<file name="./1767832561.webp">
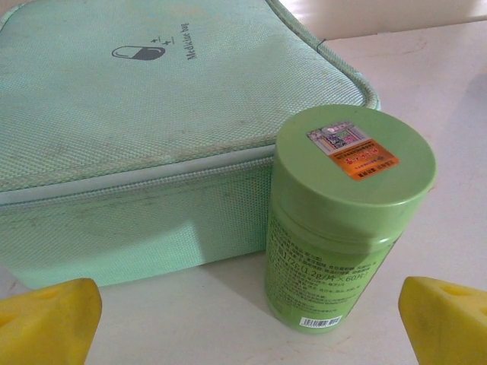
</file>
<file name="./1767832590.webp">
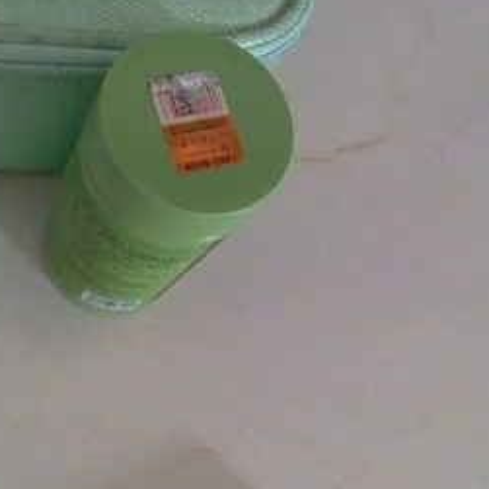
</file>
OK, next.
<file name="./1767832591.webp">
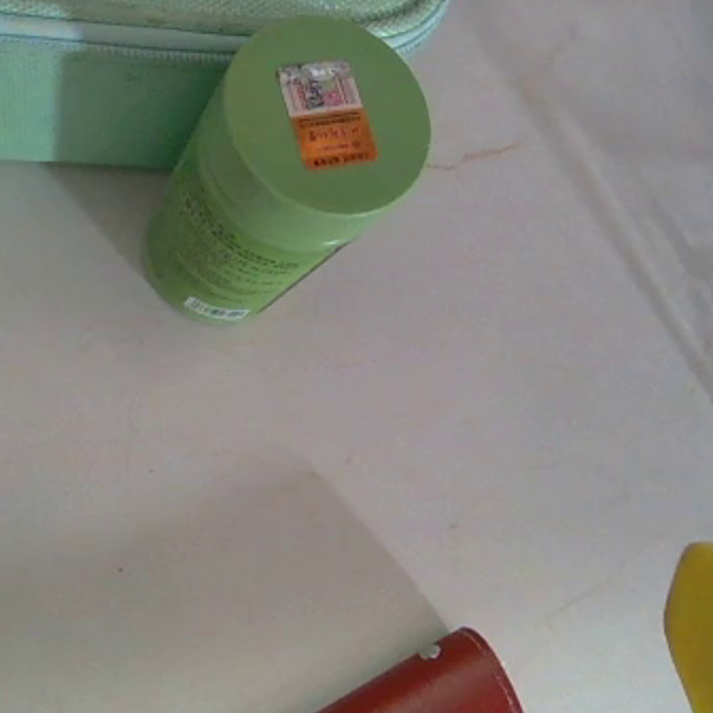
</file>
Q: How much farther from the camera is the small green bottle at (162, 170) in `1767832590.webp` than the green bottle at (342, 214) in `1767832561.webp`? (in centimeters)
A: 9 cm
